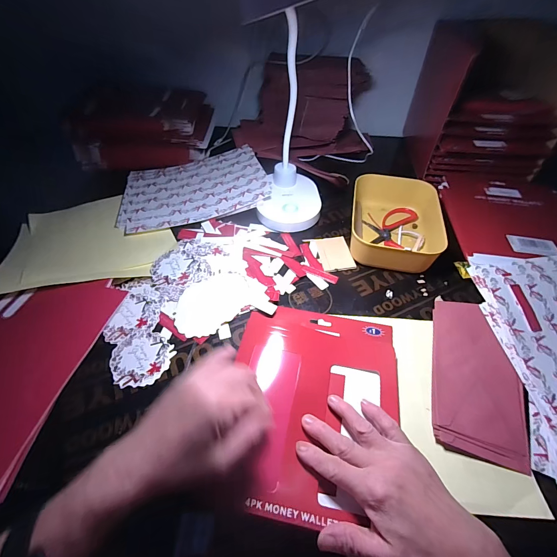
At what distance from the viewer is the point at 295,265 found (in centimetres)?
48.8

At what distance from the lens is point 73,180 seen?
651 millimetres

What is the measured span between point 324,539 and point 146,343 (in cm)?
28.6

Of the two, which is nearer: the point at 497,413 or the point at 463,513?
the point at 463,513

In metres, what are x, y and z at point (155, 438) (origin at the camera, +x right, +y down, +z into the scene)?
(-0.095, 0.124, 0.238)

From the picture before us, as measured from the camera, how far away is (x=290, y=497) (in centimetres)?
29.2

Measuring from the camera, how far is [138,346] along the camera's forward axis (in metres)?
0.40

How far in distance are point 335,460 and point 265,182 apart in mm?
454

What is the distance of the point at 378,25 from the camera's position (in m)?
0.66

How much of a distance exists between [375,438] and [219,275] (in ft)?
0.95

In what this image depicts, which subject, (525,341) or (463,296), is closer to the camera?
(525,341)

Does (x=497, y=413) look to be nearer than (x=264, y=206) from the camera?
Yes

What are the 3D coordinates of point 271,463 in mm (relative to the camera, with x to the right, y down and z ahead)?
(-7, 186, 310)

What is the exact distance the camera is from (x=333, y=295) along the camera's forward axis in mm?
455

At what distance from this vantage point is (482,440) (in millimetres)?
327

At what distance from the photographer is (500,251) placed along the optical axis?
1.547ft

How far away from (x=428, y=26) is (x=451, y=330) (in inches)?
25.63

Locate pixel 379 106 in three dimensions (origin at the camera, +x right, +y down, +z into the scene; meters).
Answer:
(0.254, -0.432, 0.773)

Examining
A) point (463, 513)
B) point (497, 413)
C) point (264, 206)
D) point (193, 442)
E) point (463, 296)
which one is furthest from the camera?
point (264, 206)

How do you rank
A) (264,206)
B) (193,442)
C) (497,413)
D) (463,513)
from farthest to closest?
(264,206) → (497,413) → (463,513) → (193,442)

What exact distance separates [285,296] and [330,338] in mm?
90

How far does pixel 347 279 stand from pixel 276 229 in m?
0.15

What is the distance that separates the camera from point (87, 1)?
57.8cm
